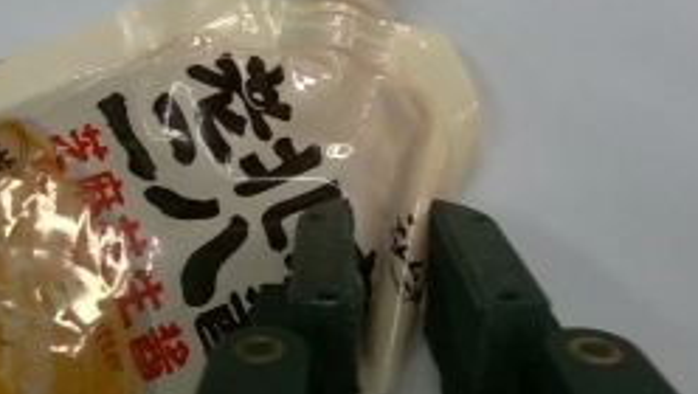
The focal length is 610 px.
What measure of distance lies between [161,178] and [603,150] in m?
0.08

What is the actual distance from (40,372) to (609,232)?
0.329 ft

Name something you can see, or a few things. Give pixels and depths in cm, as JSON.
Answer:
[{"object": "cream spout pouch", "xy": [23, 268], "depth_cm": 9.5}]

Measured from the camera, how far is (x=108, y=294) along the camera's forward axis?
0.315 feet

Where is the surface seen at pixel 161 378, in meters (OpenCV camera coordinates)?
(-0.029, 0.028, 0.094)

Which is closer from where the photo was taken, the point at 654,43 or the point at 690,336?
the point at 690,336

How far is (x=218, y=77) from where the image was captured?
9.6 centimetres

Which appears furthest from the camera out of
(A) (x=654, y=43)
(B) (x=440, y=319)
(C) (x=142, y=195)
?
(A) (x=654, y=43)

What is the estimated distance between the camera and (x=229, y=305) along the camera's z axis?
3.95 inches

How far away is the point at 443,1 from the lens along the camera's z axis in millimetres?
134

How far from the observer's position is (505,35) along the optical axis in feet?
0.43

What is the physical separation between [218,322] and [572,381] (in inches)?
2.25

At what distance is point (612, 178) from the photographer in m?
0.12

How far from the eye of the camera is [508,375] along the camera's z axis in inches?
2.82

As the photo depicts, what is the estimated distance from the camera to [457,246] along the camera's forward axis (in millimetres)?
81

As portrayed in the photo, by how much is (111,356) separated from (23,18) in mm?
82

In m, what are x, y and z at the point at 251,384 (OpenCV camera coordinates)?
(-0.010, 0.019, 0.063)

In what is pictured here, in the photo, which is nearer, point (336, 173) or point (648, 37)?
point (336, 173)
